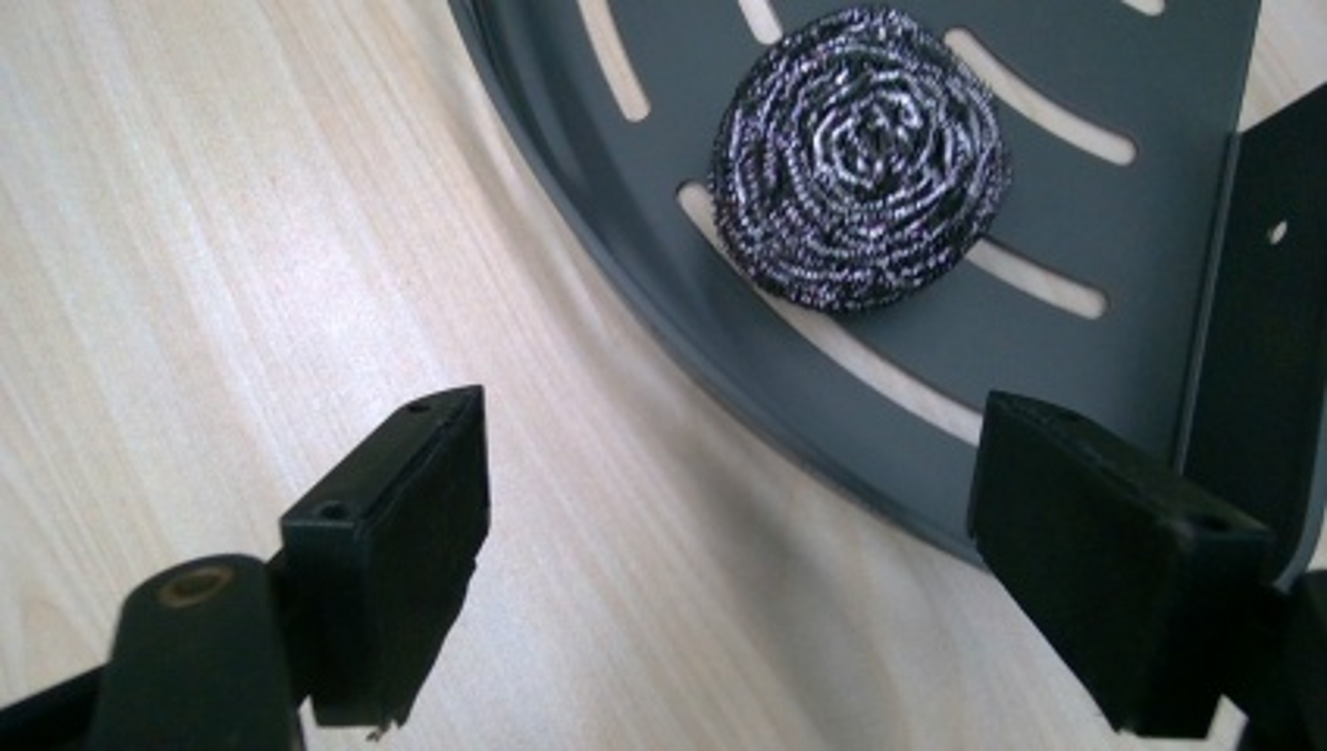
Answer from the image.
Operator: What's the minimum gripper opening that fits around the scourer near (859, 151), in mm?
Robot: About 58 mm.
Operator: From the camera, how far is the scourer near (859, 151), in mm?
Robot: Close to 132 mm.
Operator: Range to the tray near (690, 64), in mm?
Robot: Estimated at 175 mm.
